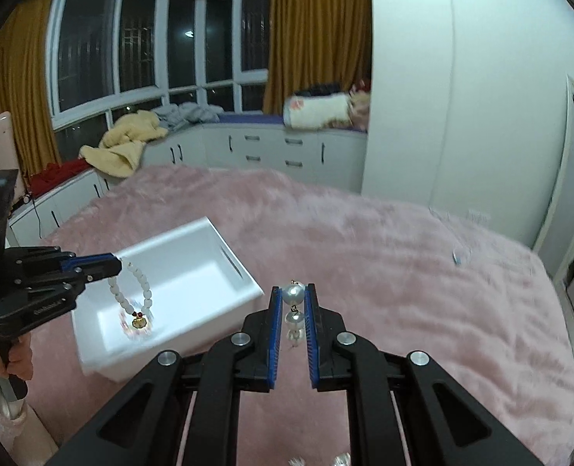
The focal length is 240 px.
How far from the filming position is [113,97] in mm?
1438

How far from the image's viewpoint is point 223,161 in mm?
1960

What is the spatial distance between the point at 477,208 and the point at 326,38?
5.681 feet

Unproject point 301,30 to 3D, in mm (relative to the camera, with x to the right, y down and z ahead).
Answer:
(109, -1707, 1461)

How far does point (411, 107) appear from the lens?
35.16 inches

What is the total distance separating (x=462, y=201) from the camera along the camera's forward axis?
101.4 centimetres

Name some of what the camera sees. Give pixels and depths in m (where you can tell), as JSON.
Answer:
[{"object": "bracelet", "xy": [133, 295]}, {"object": "wardrobe", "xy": [468, 109], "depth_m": 0.768}, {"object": "pink blanket", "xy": [410, 284], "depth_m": 0.430}, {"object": "pearl drop earring", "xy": [293, 304], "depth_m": 0.112}, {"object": "box", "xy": [216, 280], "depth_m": 0.441}]

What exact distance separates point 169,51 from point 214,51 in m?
0.568

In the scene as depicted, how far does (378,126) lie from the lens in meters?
1.021

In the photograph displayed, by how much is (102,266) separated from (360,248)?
19.39 inches

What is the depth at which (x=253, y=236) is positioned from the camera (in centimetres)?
55.2

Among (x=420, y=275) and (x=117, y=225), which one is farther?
(x=117, y=225)

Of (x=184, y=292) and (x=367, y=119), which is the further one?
(x=367, y=119)

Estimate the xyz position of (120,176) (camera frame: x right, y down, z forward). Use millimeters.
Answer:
(-1079, -360, 1231)

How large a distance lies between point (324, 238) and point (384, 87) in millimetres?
859

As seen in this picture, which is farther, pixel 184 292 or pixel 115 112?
pixel 115 112

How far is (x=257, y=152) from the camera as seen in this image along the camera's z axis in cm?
177.8

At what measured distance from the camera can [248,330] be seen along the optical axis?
0.090 m
